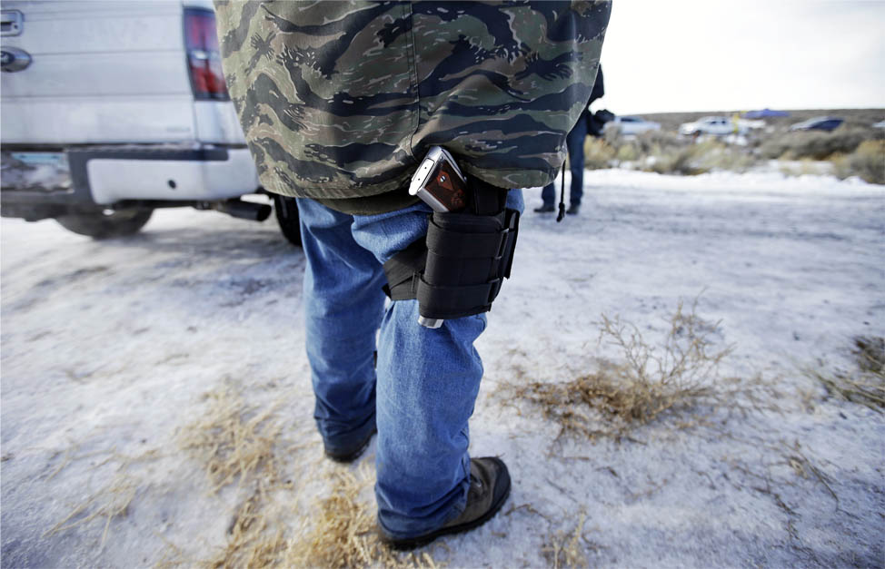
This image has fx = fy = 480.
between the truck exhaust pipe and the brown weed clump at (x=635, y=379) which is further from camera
The truck exhaust pipe
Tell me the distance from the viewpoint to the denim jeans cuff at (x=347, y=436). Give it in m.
1.27 metres
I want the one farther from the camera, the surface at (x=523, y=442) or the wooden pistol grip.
The surface at (x=523, y=442)
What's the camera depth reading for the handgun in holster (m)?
0.80 metres
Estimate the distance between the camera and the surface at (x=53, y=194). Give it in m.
2.09 metres
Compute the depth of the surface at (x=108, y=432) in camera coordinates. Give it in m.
1.37 metres
